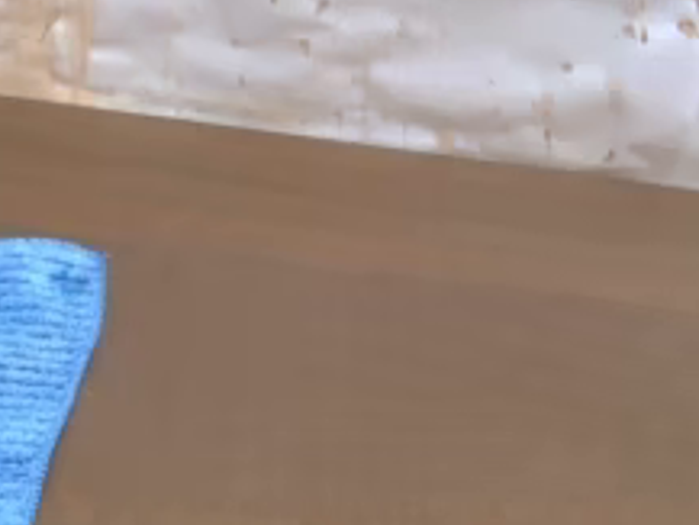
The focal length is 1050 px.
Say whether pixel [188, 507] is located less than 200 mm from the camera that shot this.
no
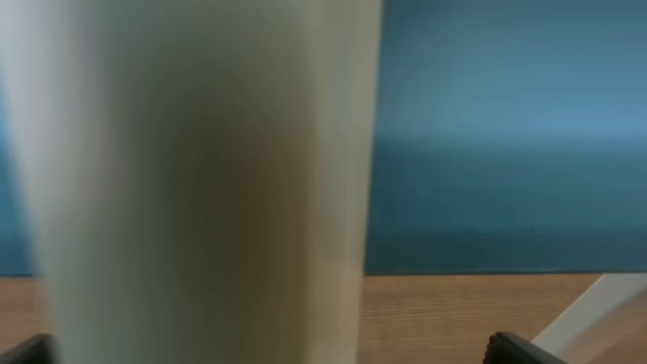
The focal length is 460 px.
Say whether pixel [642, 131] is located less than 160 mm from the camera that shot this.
yes
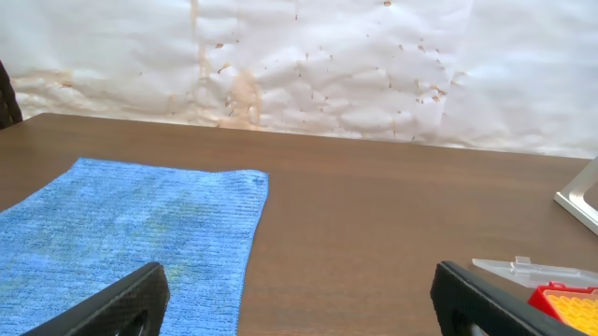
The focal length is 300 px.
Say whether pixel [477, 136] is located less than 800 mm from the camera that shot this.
yes
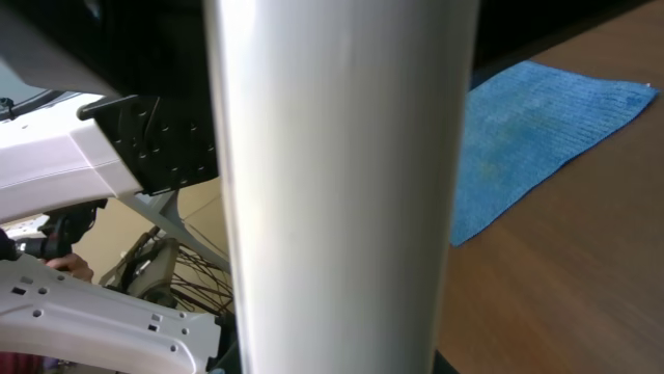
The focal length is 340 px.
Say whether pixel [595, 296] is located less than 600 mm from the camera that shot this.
yes
